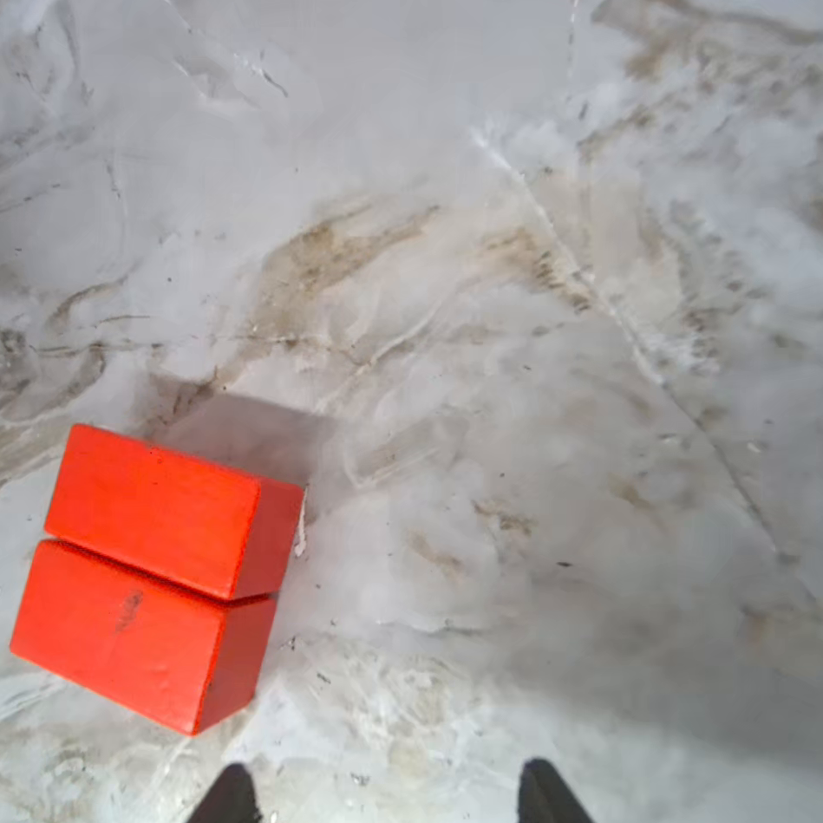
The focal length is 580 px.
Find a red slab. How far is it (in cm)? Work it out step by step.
Location: (148, 643)
Opposite edges: (19, 611), (259, 672)
Size in pixels = √((259 - 19)² + (672 - 611)²) = 248 px
Physical size ≈ 6.5 cm
Depth = focal length · physical size / size in pixels = 580 · 6.5 / 248 = 15.2 cm
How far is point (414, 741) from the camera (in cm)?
15.6
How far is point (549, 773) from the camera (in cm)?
8.9
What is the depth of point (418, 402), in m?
0.166
